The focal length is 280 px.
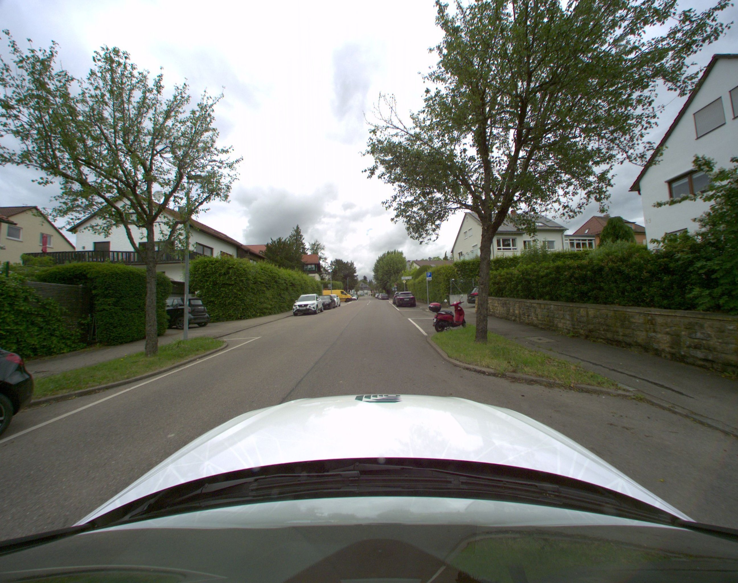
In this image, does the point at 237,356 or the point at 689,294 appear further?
the point at 237,356

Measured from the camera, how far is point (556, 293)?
8.93m

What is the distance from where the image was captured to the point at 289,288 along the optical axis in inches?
1023

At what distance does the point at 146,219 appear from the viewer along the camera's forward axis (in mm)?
7213

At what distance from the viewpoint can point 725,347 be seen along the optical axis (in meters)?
4.41

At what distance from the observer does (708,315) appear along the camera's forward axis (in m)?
4.62

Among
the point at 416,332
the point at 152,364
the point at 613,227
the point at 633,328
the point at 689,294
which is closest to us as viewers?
the point at 689,294

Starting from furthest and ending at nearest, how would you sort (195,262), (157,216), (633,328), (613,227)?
(613,227) → (195,262) → (157,216) → (633,328)

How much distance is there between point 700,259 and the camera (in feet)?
16.4

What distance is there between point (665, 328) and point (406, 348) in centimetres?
529

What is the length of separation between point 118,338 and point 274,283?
517 inches

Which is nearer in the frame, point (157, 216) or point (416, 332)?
point (157, 216)

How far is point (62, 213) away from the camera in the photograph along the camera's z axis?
283 inches

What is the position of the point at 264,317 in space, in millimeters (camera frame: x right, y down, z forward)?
(-7622, 1882, 19127)

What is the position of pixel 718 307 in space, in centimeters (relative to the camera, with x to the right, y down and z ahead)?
(613, 31, 492)

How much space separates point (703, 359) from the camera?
4.73 meters

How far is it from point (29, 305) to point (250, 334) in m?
5.89

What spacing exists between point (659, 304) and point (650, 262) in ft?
2.90

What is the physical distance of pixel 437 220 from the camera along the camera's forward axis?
9.12 meters

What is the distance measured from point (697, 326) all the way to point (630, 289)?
5.26ft

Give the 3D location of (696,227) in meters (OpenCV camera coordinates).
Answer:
(6.30, -1.21, 5.39)

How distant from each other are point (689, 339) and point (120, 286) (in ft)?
49.1
